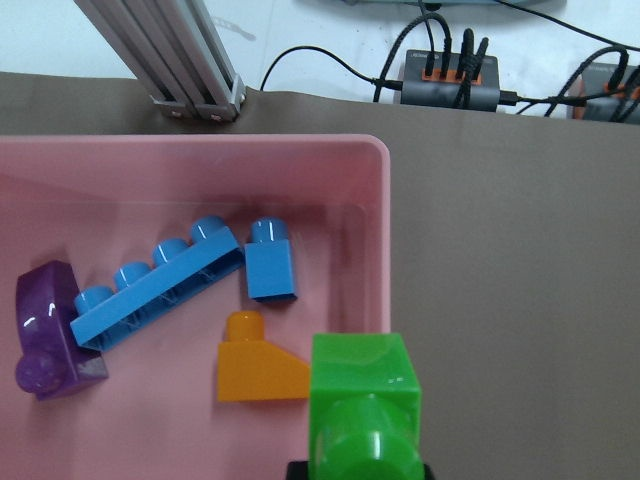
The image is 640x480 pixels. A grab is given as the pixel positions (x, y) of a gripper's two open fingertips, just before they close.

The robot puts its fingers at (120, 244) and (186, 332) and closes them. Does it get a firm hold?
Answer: Yes

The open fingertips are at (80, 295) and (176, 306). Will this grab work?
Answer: No

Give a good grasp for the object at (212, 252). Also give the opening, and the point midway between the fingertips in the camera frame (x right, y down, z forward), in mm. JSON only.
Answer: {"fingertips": [[144, 247], [182, 314]], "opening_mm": 61, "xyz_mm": [-119, 31, 346]}

